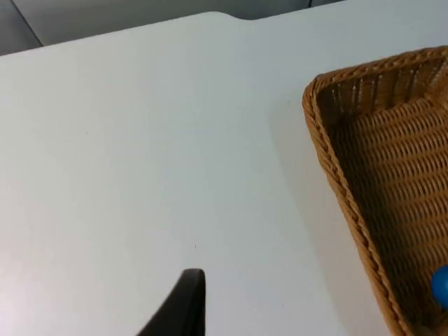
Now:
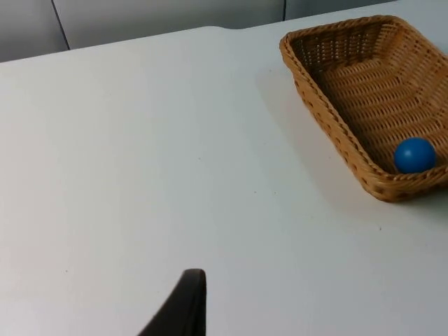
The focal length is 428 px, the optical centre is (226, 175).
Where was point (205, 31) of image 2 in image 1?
[208, 21]
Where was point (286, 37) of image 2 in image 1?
[313, 87]
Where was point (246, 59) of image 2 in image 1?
[260, 80]
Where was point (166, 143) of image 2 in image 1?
[156, 224]
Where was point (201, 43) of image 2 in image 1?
[203, 43]
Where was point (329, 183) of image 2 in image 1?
[346, 304]
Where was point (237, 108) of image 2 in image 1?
[244, 169]
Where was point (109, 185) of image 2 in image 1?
[89, 288]
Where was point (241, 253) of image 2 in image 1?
out of view
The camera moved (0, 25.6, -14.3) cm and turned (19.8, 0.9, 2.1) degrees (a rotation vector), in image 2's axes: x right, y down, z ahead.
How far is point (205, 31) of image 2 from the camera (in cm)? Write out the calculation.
Same point in image 1: (208, 21)
Lens distortion: small
Corrected for the turn = (208, 21) rotated by (-19.8, -0.9, -2.1) degrees = (200, 176)
Disparity in y = 176 − 31 = 145 px
Pixels from centre = 176 − 175 = 1 px
Depth = (focal length × move down − pixels from centre × move ahead) / disparity = (428 × 25.6 − 1 × (-14.3)) / 145 = (10956.8 − (-14.3)) / 145 = 10971.1 / 145 = 75.7 cm
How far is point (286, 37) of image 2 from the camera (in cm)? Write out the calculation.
Same point in image 1: (313, 87)
Lens distortion: small
Corrected for the turn = (313, 87) rotated by (-19.8, -0.9, -2.1) degrees = (304, 234)
Disparity in y = 234 − 37 = 197 px
Pixels from centre = 234 − 175 = 59 px
Depth = (focal length × move down − pixels from centre × move ahead) / disparity = (428 × 25.6 − 59 × (-14.3)) / 197 = (10956.8 − (-843.7)) / 197 = 11800.5 / 197 = 59.9 cm
